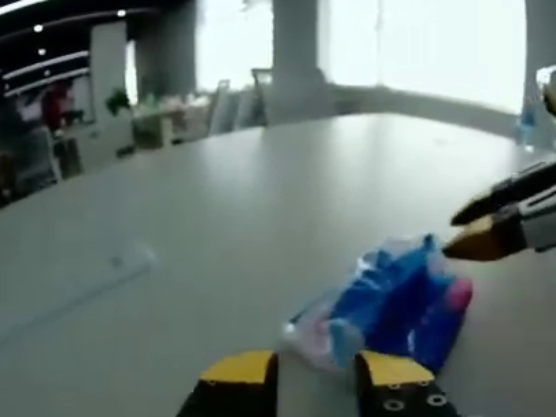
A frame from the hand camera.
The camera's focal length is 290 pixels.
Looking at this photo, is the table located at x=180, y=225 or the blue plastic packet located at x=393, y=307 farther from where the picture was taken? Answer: The table is further.
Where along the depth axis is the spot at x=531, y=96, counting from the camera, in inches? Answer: Its depth is about 47.6 inches.
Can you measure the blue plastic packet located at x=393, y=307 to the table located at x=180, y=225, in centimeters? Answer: Around 28.0 centimeters.
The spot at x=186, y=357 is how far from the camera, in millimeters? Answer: The camera is 176 millimeters from the spot at x=186, y=357.
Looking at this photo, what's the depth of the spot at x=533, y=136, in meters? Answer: Roughly 0.947 meters.
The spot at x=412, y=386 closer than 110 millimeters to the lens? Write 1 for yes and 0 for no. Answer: 1
